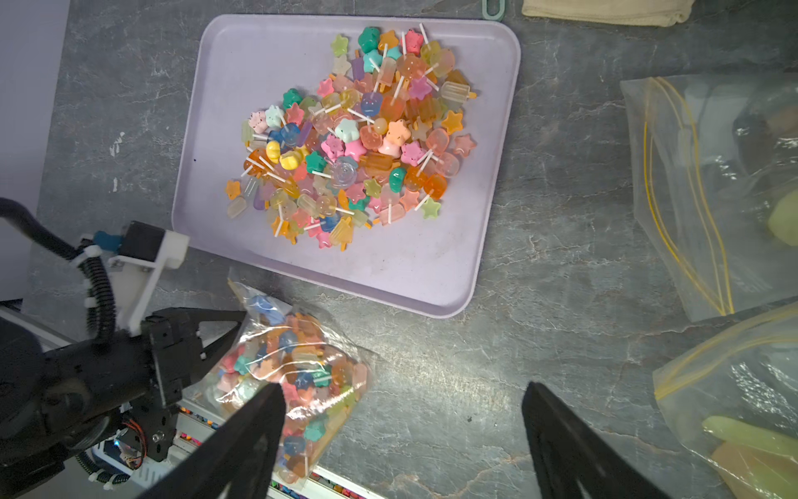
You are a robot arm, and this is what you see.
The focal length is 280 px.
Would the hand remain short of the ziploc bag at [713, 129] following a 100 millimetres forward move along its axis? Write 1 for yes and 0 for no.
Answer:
1
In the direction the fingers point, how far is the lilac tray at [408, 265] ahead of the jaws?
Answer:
18.9 centimetres along the approach axis.
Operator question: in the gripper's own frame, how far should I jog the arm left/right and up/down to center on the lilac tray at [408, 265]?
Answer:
It's 0.7 centimetres to the right and 6.2 centimetres down.
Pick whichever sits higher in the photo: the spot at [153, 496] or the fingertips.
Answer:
In the photo, the fingertips appear higher than the spot at [153, 496].
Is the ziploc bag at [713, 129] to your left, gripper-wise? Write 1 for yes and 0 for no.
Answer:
0
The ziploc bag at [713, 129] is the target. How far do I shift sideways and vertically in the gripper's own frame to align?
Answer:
The in-plane displacement from the gripper axis to the ziploc bag at [713, 129] amounts to 26.5 centimetres to the right and 6.3 centimetres up.
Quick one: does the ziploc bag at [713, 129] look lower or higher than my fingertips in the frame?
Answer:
In the frame, the ziploc bag at [713, 129] appears higher than the fingertips.
